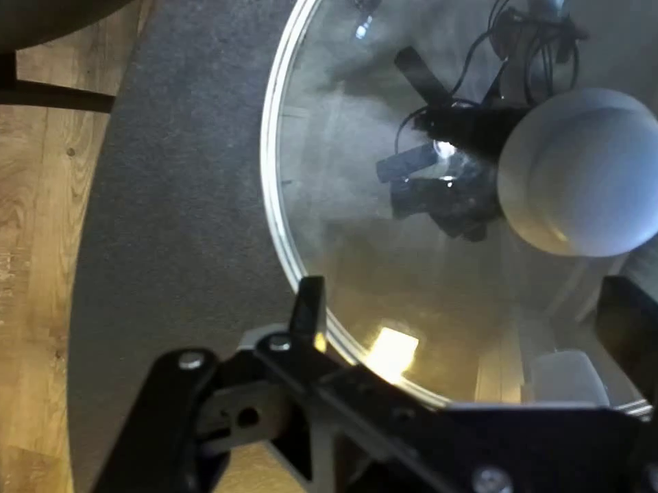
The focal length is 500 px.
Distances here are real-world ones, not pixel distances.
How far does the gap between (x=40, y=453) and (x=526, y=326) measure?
54.72 inches

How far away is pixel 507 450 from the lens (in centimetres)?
7.4

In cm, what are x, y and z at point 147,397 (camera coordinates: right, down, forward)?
(-3.5, 2.9, 10.0)

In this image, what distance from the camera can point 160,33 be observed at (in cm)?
23.5

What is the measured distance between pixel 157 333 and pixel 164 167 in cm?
8.9

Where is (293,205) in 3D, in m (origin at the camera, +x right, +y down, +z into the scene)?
(-0.017, -0.020, 0.243)

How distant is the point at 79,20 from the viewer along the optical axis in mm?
574

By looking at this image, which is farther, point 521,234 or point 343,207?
point 343,207

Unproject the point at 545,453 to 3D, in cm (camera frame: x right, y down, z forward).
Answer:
(3.7, 3.5, 8.2)

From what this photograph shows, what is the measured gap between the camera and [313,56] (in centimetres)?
22.5

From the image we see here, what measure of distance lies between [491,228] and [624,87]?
0.269ft

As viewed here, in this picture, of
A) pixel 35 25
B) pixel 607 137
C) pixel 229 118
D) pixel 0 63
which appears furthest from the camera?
pixel 0 63

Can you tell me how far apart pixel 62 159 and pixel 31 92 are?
0.380 metres

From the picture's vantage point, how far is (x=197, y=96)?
0.239m

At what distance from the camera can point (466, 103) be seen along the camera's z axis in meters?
0.220

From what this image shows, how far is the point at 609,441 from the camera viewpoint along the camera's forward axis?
0.084 m

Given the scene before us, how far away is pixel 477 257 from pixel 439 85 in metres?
0.082

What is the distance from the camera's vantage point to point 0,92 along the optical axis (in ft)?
2.182

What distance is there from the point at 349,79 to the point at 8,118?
1083 mm

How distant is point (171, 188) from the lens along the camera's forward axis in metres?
0.253

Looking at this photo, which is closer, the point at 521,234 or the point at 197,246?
the point at 521,234

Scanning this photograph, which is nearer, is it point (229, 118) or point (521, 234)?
point (521, 234)

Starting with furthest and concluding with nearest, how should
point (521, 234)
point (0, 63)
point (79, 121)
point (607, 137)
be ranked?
point (79, 121) > point (0, 63) > point (521, 234) > point (607, 137)
